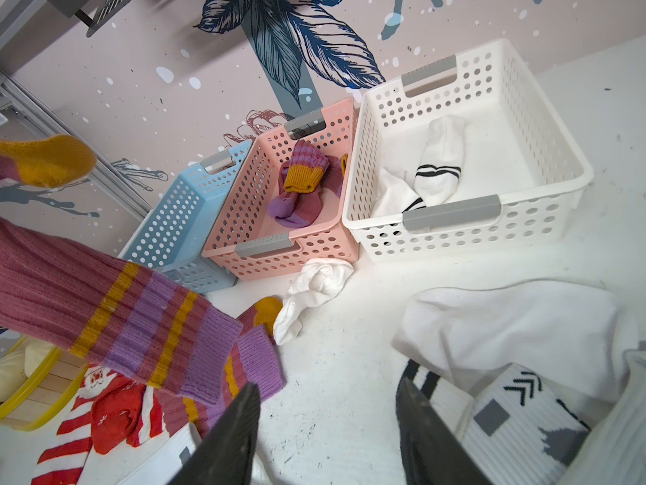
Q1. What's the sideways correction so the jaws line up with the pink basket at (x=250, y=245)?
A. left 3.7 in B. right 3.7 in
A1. A

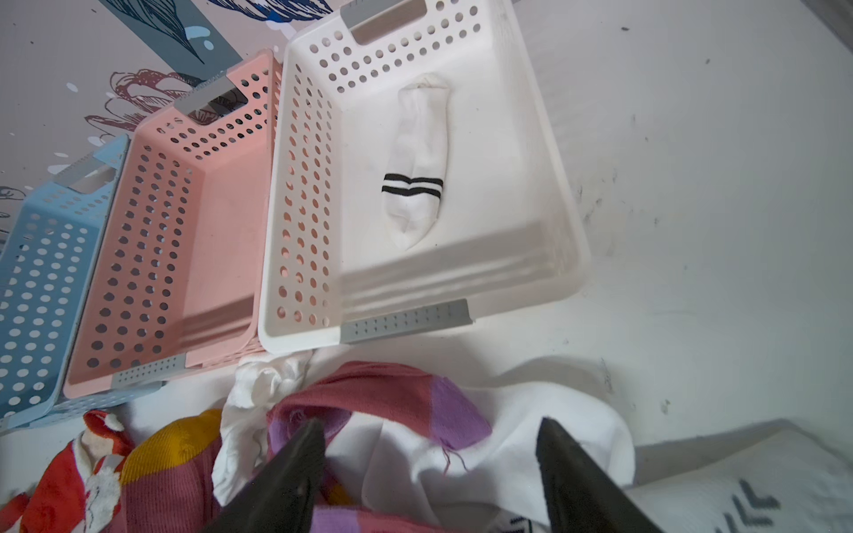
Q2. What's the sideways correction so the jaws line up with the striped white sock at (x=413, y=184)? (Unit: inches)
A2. Left 0.6 in.

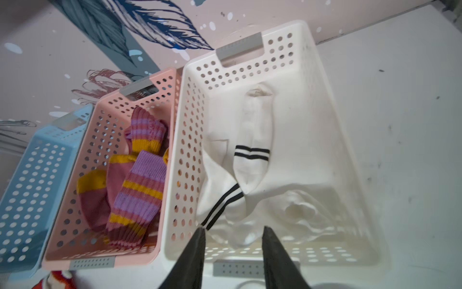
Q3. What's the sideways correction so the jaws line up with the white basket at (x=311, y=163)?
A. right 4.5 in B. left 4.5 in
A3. A

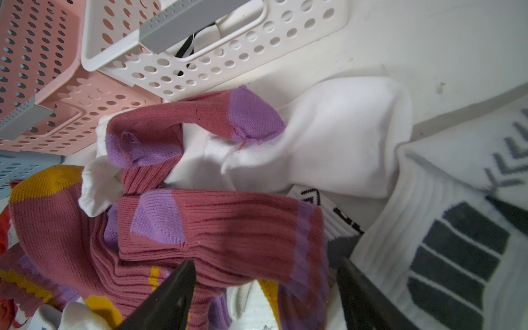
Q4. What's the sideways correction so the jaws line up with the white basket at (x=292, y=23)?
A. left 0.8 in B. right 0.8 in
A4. B

